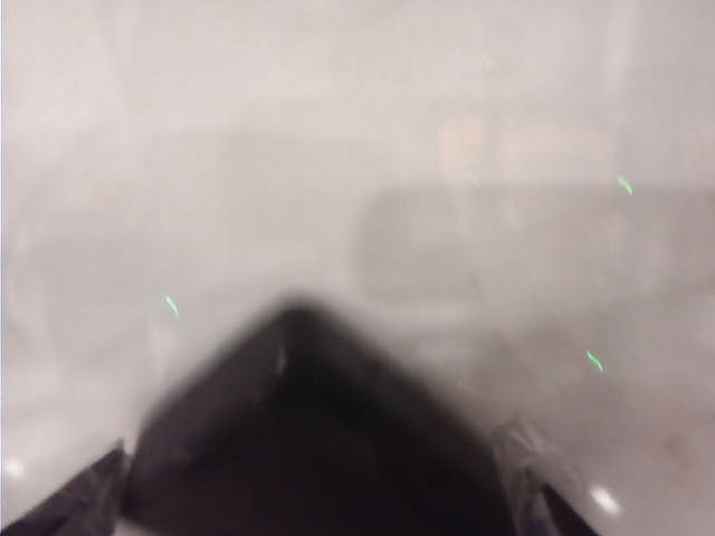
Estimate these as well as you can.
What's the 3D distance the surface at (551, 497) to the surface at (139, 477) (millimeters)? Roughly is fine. around 73mm
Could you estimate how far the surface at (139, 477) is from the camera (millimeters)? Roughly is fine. around 92mm
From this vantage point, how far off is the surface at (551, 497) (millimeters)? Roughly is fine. around 86mm
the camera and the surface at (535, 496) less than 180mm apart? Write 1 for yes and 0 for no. 1
